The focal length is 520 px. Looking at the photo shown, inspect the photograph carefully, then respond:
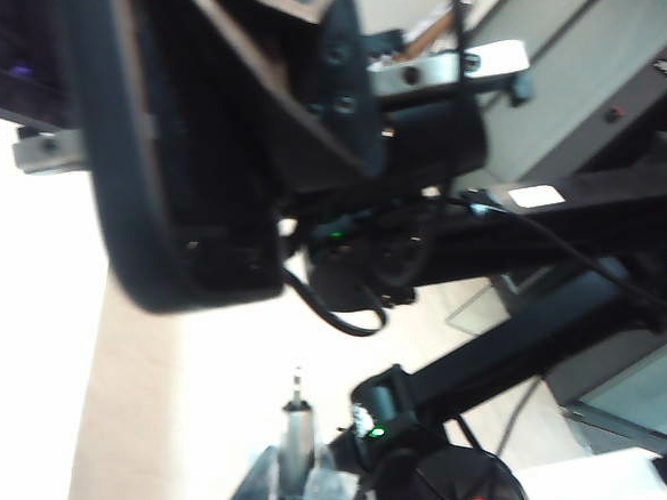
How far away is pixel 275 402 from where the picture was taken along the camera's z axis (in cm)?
157.7

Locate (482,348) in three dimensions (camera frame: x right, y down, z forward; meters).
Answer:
(0.119, 0.079, 0.411)

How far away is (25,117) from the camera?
0.57 meters

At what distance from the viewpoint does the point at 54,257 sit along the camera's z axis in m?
0.48

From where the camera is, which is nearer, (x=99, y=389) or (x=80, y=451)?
(x=80, y=451)

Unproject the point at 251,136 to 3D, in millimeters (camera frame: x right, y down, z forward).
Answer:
(-21, -30, 137)

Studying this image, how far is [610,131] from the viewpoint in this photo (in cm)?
325.7

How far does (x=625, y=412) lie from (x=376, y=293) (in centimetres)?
363.4

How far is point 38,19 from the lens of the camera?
610mm

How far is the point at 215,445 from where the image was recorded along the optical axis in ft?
4.38

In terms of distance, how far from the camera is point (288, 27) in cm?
14.6

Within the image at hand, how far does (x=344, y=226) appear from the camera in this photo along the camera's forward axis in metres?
0.29

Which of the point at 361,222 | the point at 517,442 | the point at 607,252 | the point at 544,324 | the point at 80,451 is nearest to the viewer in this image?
the point at 361,222

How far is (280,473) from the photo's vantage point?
88 millimetres

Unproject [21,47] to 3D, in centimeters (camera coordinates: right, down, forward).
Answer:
(-36.3, -23.6, 61.7)

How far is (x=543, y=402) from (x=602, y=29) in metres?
2.44

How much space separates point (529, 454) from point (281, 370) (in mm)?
1427

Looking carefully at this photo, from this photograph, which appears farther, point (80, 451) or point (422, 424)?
point (80, 451)

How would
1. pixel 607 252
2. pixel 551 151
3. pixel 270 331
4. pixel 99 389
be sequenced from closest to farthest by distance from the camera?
pixel 607 252 → pixel 99 389 → pixel 270 331 → pixel 551 151

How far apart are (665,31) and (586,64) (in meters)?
0.47

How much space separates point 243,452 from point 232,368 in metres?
0.27

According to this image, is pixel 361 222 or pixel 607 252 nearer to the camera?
pixel 361 222

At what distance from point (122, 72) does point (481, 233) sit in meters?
0.26
